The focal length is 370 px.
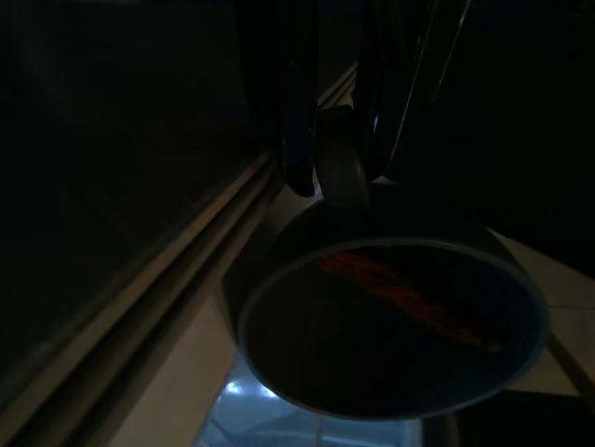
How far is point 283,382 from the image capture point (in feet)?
0.497

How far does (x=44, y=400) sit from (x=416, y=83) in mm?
86

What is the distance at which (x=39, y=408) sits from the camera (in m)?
0.062

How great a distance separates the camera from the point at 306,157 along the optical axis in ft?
0.266

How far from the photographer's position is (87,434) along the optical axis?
0.207 ft

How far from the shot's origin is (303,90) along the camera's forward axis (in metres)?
0.066

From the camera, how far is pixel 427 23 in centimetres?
5.8

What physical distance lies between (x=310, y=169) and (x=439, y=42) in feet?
0.119

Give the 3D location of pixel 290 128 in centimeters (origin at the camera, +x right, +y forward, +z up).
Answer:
(-0.1, 7.3, 2.0)

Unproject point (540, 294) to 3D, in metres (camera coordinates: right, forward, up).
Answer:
(0.078, 0.115, -0.021)

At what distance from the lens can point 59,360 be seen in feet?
0.215

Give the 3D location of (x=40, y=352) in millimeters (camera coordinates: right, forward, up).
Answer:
(-46, 65, -22)

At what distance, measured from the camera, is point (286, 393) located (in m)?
0.150

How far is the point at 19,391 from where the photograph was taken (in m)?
0.060
